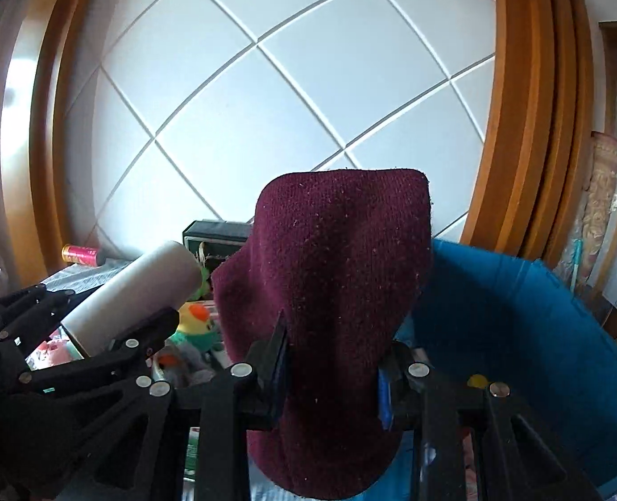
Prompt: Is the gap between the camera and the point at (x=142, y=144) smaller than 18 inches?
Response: nope

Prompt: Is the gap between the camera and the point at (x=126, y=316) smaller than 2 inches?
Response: nope

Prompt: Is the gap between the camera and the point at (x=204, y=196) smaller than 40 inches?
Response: yep

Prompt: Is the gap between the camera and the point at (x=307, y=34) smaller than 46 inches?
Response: yep

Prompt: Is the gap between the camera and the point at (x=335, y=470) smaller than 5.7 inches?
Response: yep

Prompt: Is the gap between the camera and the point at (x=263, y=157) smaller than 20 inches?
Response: nope

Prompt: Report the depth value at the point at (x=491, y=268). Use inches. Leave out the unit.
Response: 21.0

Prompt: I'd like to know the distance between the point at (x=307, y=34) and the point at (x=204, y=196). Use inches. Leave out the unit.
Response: 22.9

